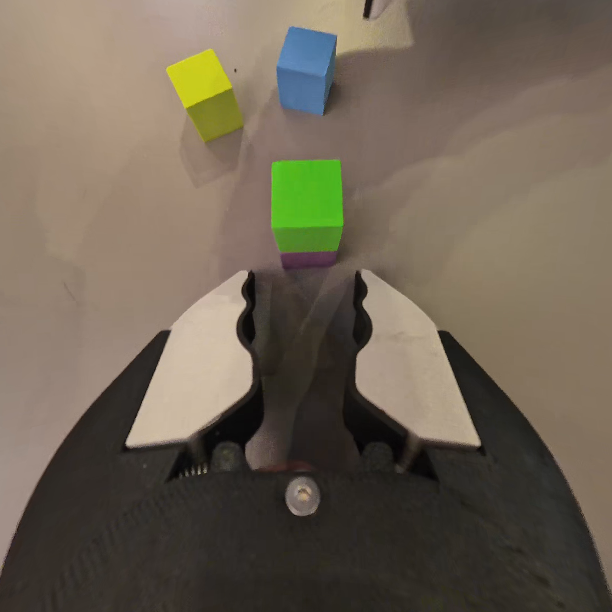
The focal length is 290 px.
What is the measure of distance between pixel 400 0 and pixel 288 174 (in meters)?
0.171

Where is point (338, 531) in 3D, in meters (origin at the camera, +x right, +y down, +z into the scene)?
(0.005, 0.035, 0.046)

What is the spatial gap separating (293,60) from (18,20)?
18.2 centimetres

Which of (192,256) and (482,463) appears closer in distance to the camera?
(482,463)

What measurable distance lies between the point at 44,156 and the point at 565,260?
0.940 feet

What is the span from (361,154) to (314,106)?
0.121 ft

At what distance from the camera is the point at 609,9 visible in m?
0.167

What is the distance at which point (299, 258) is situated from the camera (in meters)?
0.130

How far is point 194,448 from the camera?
63mm

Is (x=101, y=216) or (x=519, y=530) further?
(x=101, y=216)

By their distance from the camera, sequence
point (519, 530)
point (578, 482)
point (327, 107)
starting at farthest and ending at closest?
point (327, 107), point (578, 482), point (519, 530)

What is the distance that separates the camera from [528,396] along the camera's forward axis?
0.138 meters

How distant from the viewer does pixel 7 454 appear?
0.135m

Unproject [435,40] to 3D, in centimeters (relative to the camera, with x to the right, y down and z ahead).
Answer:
(7.8, -16.0, 16.6)

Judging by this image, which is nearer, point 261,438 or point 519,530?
point 519,530

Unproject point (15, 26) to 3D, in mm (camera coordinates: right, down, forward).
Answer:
(-178, -172, 168)

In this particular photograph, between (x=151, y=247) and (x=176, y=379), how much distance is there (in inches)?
3.99

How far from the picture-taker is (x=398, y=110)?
15.9cm

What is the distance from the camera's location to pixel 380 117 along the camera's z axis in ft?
0.521

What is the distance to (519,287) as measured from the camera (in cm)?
14.5

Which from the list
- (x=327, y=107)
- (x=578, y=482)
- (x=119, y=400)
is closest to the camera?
(x=119, y=400)

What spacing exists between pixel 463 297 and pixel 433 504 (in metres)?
0.118

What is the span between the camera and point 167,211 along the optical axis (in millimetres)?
152
